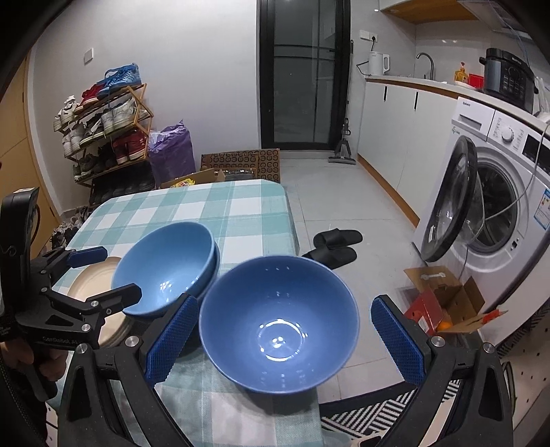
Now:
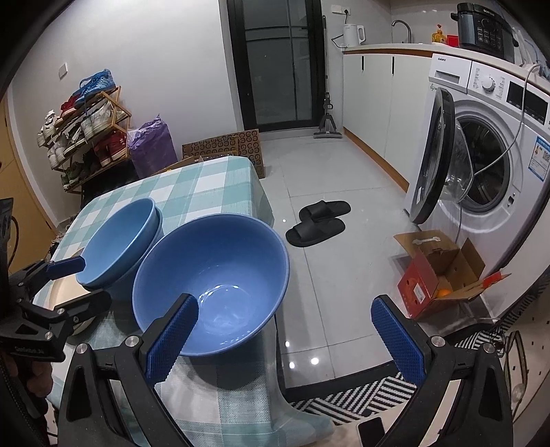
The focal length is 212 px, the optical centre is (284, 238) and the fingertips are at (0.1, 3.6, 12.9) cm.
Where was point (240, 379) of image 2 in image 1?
[295, 405]
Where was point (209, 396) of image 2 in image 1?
[265, 421]
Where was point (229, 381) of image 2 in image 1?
[285, 407]
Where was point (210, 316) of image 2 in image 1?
[266, 349]
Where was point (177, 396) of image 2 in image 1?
[228, 423]
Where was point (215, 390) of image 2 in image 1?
[270, 415]
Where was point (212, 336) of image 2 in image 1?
[272, 368]
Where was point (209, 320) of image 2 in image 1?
[265, 353]
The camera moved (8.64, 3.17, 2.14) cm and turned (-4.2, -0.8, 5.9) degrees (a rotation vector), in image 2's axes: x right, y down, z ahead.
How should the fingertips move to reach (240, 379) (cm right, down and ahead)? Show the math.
Match in image 1: (295, 405)
Lens distortion: too large to triangulate
Depth: about 19.4 cm
Right of the camera: about -4.9 cm
Down from the camera: about 15.7 cm
From the fingertips = (right, down, depth) - fingertips = (-4.9, 15.7, 19.4) - (0.1, 3.6, 12.9) = (-5.0, 12.1, 6.5) cm
Between the fingers? no
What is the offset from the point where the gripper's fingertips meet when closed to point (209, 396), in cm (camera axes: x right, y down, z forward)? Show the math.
Match in image 1: (265, 421)
Lens distortion: too large to triangulate
Depth: about 17.7 cm
Right of the camera: about -8.4 cm
Down from the camera: about 17.7 cm
From the fingertips = (right, down, depth) - fingertips = (-8.4, 17.7, 17.7) - (0.1, 3.6, 12.9) = (-8.5, 14.1, 4.8) cm
Between the fingers? no
